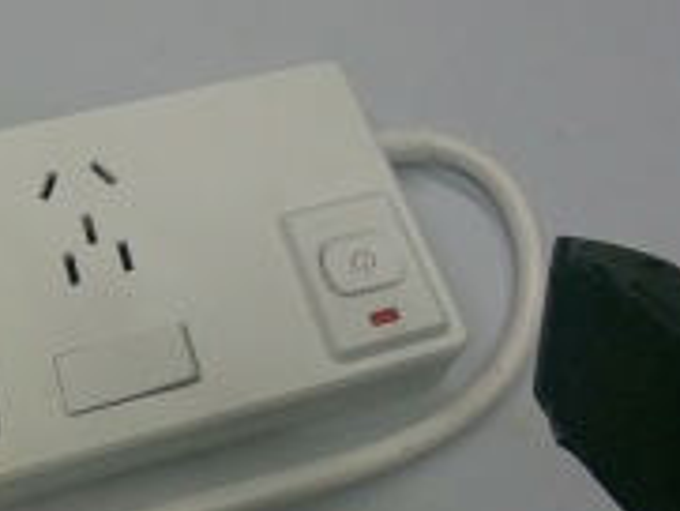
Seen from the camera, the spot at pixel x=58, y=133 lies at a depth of 19 cm.
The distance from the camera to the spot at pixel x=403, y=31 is 26 cm.
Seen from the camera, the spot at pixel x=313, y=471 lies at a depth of 18 cm.
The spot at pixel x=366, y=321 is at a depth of 19 cm.
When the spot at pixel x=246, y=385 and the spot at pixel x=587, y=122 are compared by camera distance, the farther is the spot at pixel x=587, y=122.
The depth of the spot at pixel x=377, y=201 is 20 cm.
